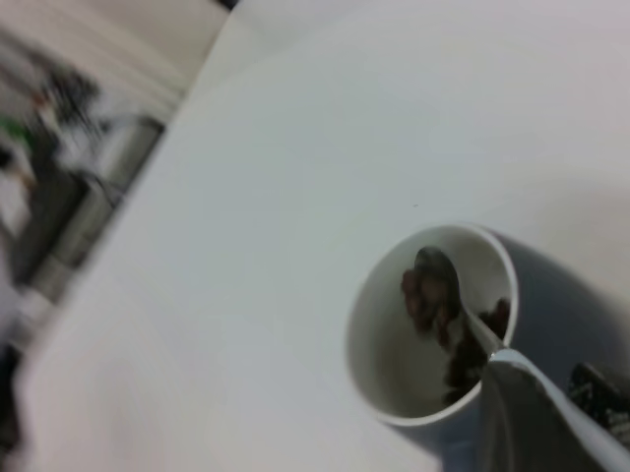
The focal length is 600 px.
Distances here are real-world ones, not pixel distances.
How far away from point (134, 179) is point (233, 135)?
616 mm

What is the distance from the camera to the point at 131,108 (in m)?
1.22

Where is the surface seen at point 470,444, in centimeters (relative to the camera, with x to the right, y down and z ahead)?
(5.2, 6.6, 19.6)

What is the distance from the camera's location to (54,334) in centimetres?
75.3

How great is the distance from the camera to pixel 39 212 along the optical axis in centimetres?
128.4

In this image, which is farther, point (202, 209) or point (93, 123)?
point (93, 123)

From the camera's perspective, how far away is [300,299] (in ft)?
1.37

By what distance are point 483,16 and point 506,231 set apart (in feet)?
0.54

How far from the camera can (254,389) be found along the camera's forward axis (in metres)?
0.41

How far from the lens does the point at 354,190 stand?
0.42m

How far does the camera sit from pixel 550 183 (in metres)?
0.30

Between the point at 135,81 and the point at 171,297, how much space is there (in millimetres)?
352

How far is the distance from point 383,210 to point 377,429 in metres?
0.14

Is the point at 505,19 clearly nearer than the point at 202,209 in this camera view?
Yes

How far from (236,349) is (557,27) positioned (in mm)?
300

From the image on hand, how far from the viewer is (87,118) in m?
1.47

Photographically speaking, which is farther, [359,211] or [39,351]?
[39,351]

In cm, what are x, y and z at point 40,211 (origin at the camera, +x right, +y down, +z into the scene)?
(-57.4, -6.4, 128.8)

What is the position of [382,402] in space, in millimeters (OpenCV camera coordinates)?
(26, 58, 216)

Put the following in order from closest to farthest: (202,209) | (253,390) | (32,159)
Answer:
(253,390)
(202,209)
(32,159)

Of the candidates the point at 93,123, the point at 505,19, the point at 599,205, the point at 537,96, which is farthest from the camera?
the point at 93,123

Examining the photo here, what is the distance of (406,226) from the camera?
0.37 metres

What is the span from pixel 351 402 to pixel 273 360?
0.09m
